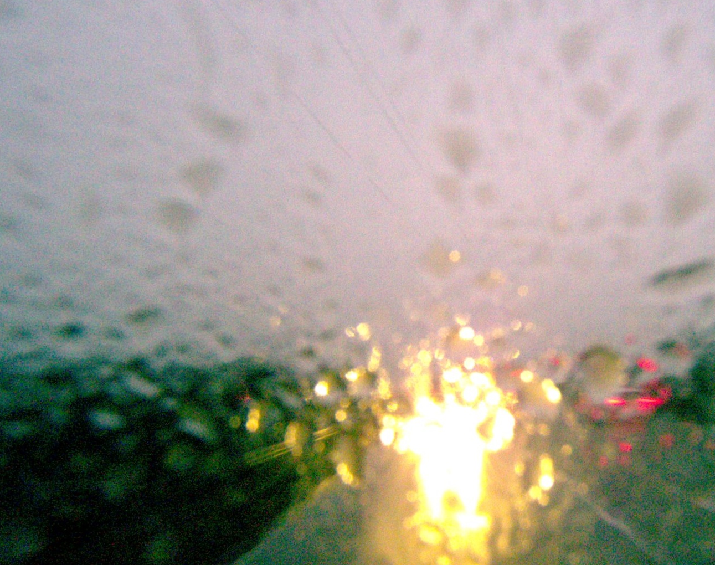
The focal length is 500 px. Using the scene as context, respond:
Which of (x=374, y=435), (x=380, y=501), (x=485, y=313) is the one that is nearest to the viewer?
(x=380, y=501)

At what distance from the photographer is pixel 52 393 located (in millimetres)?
47777

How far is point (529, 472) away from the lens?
9023mm

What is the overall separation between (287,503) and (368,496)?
4.23 feet

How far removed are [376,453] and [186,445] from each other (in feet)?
15.7

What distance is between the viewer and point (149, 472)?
989 centimetres

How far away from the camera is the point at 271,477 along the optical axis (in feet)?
31.8

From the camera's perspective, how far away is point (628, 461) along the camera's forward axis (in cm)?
941

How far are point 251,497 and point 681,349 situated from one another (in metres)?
59.5

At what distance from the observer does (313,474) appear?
1036cm

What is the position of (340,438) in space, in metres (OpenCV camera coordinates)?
(-0.51, 4.85, 15.59)

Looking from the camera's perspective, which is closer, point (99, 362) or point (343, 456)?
point (343, 456)

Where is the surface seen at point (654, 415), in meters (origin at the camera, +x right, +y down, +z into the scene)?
(10.14, 4.34, 15.27)

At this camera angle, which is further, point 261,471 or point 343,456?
point 343,456

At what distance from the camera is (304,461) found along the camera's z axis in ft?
37.3

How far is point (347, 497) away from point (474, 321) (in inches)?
2690

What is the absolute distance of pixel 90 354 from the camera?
4982 cm

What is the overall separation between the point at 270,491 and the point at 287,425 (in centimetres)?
1051

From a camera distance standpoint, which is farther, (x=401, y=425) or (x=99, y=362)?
(x=99, y=362)

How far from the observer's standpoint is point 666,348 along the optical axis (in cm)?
5264

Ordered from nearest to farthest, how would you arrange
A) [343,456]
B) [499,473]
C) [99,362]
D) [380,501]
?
[380,501]
[499,473]
[343,456]
[99,362]

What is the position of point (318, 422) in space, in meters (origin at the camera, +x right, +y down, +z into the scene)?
(-1.75, 6.27, 22.72)

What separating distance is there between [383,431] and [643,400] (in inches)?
393
